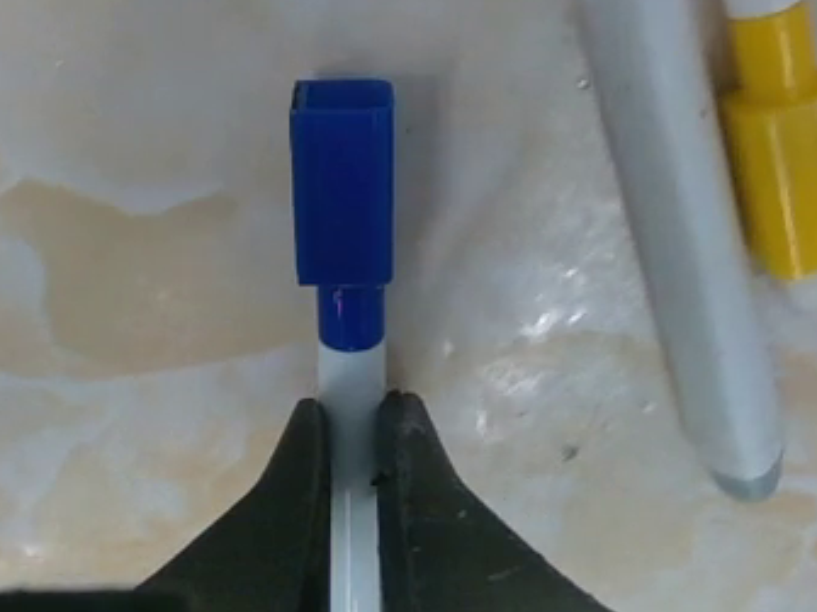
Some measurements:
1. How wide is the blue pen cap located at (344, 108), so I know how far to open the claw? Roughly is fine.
Somewhere near 0.01 m.
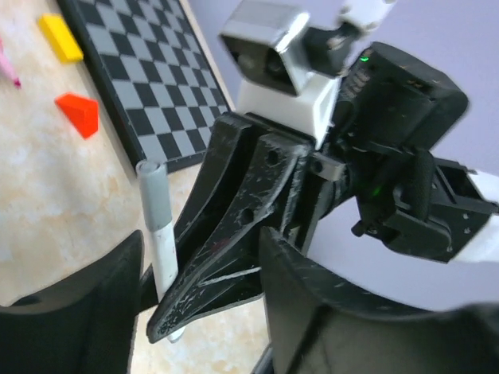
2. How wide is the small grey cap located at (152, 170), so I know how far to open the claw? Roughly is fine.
Somewhere near 0.01 m.
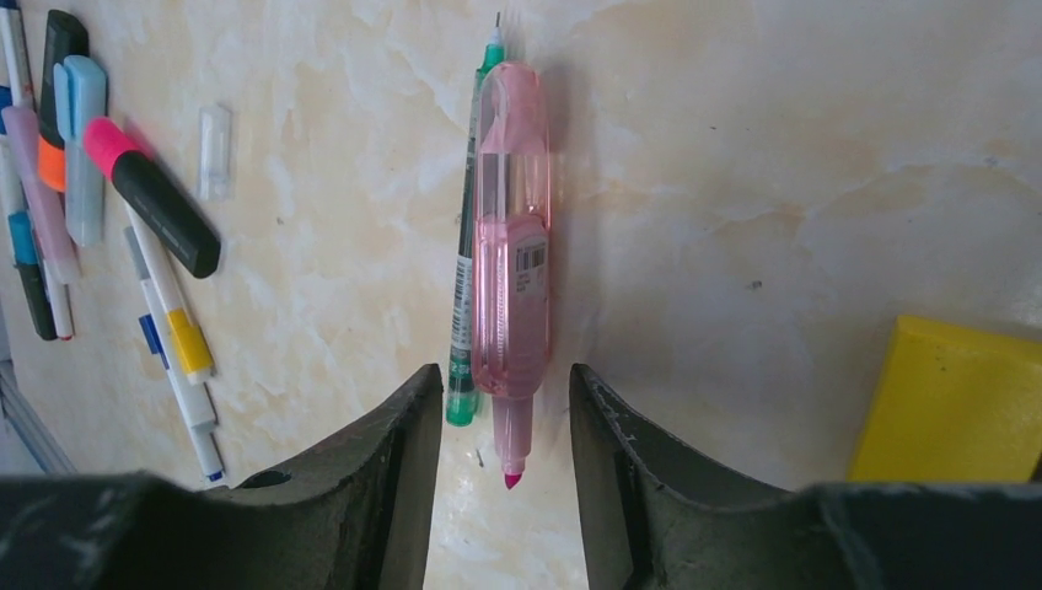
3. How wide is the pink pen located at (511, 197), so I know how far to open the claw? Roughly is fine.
Somewhere near 0.02 m.
